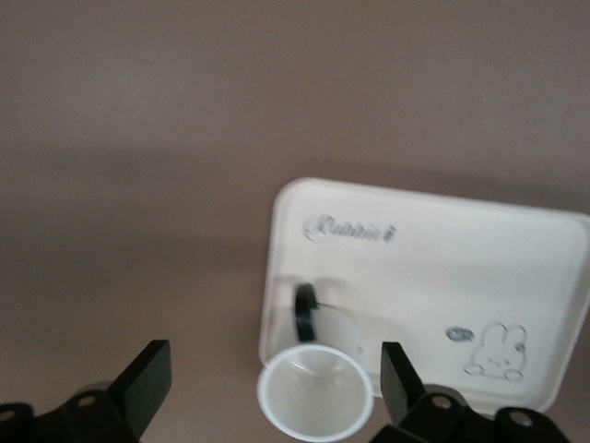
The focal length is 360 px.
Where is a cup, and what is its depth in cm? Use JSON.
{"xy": [314, 385], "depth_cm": 35.0}
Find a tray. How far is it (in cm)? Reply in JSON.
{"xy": [477, 285], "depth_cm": 34.8}
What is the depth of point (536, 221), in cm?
32.9
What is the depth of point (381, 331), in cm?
36.9
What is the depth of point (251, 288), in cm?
37.4
